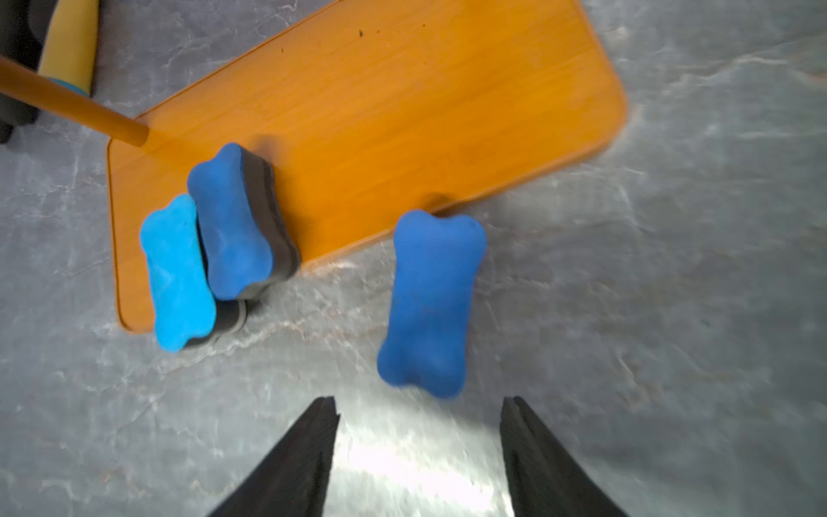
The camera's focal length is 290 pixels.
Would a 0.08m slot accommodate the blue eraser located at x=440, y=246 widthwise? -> yes
